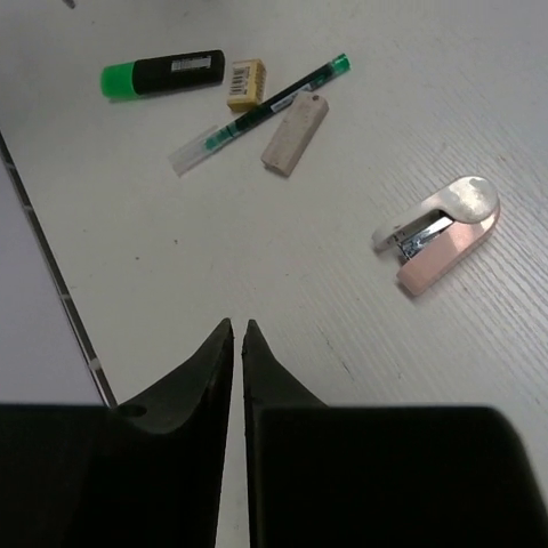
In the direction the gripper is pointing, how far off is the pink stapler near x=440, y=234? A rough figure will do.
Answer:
0.09 m.
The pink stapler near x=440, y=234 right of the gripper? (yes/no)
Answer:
Yes.
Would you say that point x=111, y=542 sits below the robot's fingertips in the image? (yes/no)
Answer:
Yes.
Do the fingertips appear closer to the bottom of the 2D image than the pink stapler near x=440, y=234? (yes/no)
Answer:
Yes.
